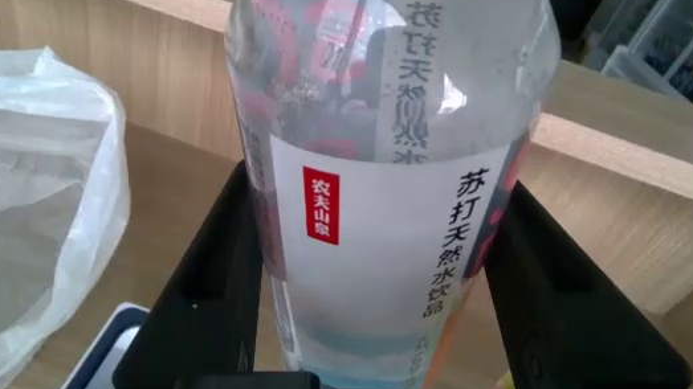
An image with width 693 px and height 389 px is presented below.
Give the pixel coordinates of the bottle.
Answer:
(388, 148)

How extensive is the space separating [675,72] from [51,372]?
9.893 feet

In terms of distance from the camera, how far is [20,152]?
408 millimetres

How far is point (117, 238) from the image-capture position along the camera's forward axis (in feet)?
1.084

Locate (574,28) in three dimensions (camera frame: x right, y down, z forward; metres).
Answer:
(1.639, -1.205, 3.160)

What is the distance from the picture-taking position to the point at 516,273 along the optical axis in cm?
9.1

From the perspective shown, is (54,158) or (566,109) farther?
(54,158)

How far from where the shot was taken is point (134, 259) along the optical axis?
414mm

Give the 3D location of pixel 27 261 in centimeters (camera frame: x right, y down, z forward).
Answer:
(-28.5, 6.0, 37.0)

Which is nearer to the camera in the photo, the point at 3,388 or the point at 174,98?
the point at 3,388

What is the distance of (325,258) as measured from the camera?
0.280 feet

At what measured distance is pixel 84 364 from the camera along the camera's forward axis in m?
0.273

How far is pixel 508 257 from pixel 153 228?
427 millimetres

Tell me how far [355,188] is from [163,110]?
53.6 centimetres

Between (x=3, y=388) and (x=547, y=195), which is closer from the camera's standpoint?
(x=3, y=388)

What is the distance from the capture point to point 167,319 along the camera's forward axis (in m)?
0.071

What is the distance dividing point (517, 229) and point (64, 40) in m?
0.601

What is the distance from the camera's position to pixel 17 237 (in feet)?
1.265
